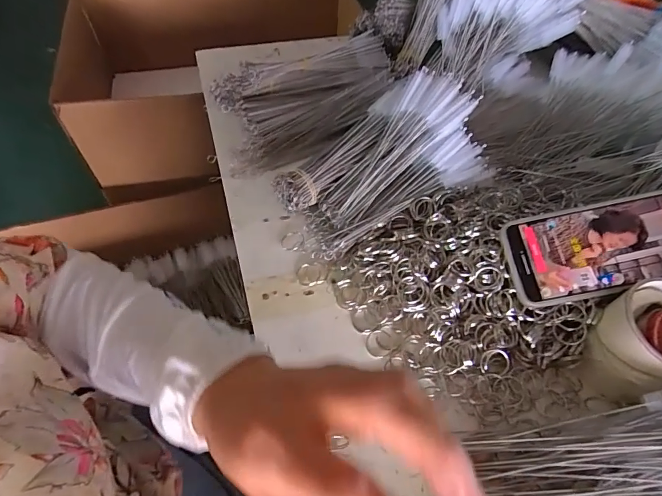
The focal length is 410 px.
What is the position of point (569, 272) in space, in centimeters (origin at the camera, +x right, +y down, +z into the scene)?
(20.5, 2.1, 35.1)

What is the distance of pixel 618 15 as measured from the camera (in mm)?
524

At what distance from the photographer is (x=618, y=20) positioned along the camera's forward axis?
52.2cm

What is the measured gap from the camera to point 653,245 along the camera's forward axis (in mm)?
346

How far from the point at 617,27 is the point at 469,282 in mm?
419

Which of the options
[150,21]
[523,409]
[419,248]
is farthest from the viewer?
[150,21]

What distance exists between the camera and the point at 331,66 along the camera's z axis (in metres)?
0.564

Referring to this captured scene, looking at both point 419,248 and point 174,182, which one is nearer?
point 419,248

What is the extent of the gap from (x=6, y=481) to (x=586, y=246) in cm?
41.8

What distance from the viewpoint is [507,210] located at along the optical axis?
0.409 m

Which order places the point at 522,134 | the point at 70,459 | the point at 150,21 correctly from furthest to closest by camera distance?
1. the point at 150,21
2. the point at 522,134
3. the point at 70,459

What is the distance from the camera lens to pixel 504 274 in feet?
1.229

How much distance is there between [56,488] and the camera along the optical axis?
0.633 feet

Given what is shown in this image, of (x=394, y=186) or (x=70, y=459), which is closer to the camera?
(x=70, y=459)

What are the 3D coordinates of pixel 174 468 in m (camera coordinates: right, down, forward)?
(-0.126, 0.177, 0.327)

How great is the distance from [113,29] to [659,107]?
1100 mm

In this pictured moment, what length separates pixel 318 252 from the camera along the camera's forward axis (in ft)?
1.385

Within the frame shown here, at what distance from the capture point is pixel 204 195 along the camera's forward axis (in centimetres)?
80.9

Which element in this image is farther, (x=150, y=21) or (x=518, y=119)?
(x=150, y=21)

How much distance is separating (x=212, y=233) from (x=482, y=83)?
2.006 feet

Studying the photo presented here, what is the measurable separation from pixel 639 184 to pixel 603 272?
102 millimetres

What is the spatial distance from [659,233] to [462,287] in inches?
6.65

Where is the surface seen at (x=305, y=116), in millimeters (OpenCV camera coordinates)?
(-32, -165, 514)
